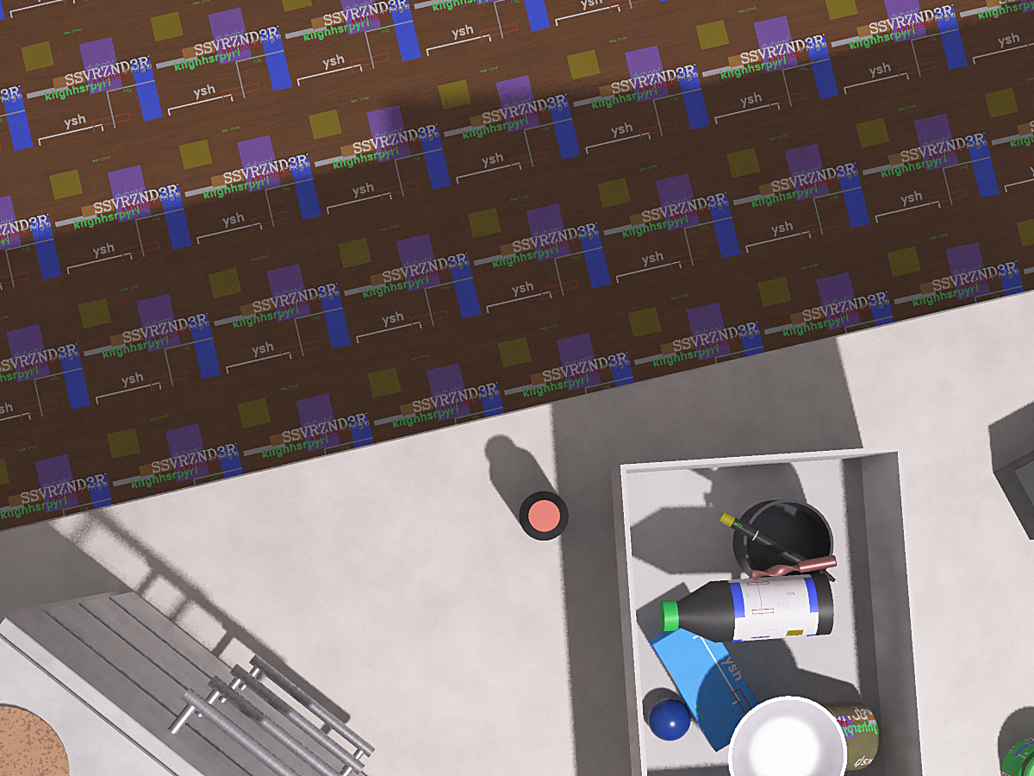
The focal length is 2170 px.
Please report the distance between the lens and the bottle at x=544, y=516. Report lengths in metres. A rough figure will do. Digits only.
2.1
how far behind the box at x=706, y=683, depth-wise, is pixel x=277, y=346, in metres? A rough figure will do. Digits only.
0.8
Farther one, the pen at x=768, y=542 or pixel x=496, y=394?
pixel x=496, y=394
Work out how much farther pixel x=790, y=774 lies from the camera than pixel x=68, y=695 does. Report lengths in metres. A rough figure will do. Digits only.
0.4
